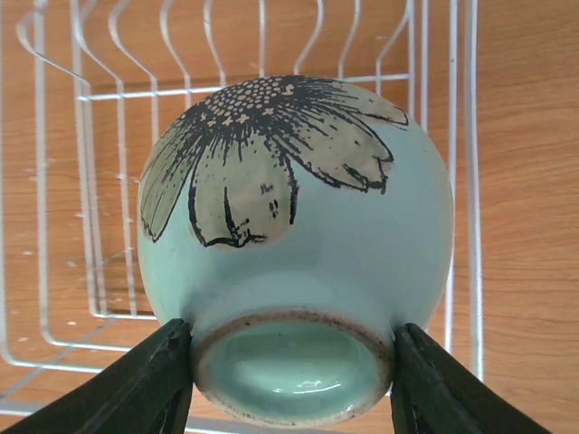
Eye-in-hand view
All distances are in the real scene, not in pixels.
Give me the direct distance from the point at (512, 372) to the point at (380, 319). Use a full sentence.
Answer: In the real scene, the point at (512, 372) and the point at (380, 319) are separated by 253 mm, point to point.
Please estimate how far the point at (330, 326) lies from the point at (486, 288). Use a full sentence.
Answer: The point at (330, 326) and the point at (486, 288) sit about 236 mm from each other.
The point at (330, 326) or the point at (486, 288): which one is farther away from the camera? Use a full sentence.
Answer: In this photo, of the point at (330, 326) and the point at (486, 288), the more distant one is the point at (486, 288).
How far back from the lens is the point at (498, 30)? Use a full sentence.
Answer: From the lens, the point at (498, 30) is about 260 mm away.
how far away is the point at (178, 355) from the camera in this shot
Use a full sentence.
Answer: Along the camera's viewing axis, the point at (178, 355) is 85 mm out.
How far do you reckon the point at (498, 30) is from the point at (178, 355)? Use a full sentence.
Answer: The real-world distance between the point at (498, 30) and the point at (178, 355) is approximately 305 mm.
